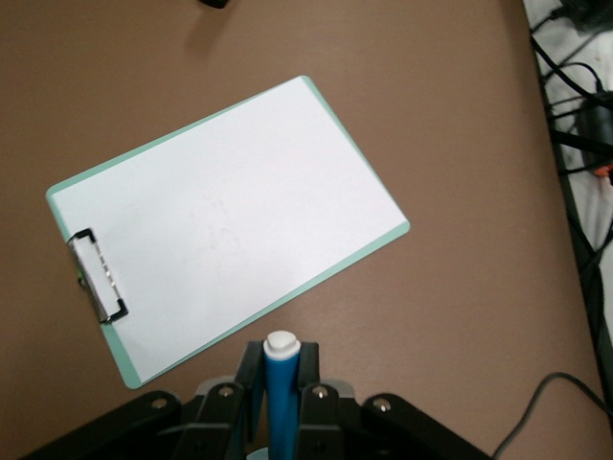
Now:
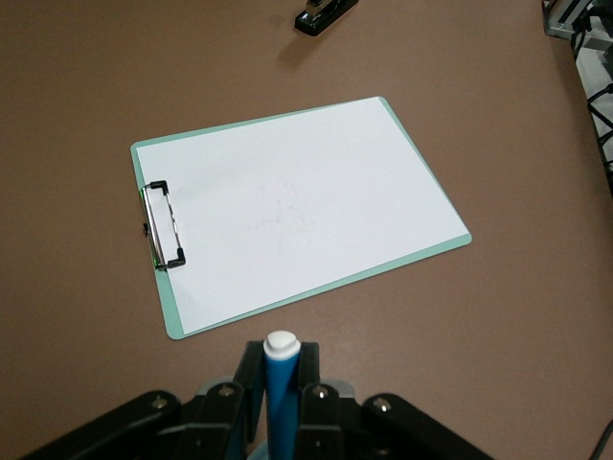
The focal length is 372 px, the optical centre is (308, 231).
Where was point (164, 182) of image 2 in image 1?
[89, 230]
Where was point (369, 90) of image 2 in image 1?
[290, 69]
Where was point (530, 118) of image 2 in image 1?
[467, 68]
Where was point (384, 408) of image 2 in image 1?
on the gripper
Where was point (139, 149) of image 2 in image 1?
[55, 196]
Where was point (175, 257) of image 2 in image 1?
[117, 309]
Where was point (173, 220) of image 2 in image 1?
[107, 270]
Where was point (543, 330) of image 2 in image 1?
[482, 307]
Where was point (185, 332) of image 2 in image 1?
[142, 380]
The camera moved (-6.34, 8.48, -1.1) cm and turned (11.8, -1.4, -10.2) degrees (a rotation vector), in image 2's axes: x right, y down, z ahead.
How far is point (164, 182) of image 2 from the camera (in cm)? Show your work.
In image 1: (89, 230)
Lens distortion: small
Corrected for the turn = (89, 230) rotated by (-11.8, 1.4, 10.2) degrees = (96, 268)
Disparity in y = 268 - 182 = 86 px
Pixels from centre = 268 - 231 = 37 px
Depth = (focal length * move down - pixels from centre * move ahead) / disparity = (372 * 8.48 - 37 * (-1.1)) / 86 = (3154.56 - (-40.7)) / 86 = 3195.26 / 86 = 37.2 cm
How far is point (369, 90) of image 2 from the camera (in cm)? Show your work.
In image 1: (290, 69)
Lens distortion: small
Corrected for the turn = (290, 69) rotated by (-11.8, 1.4, 10.2) degrees = (321, 154)
Disparity in y = 154 - 90 = 64 px
Pixels from centre = 154 - 231 = -77 px
Depth = (focal length * move down - pixels from centre * move ahead) / disparity = (372 * 8.48 - (-77) * (-1.1)) / 64 = (3154.56 - 84.7) / 64 = 3069.86 / 64 = 48.0 cm
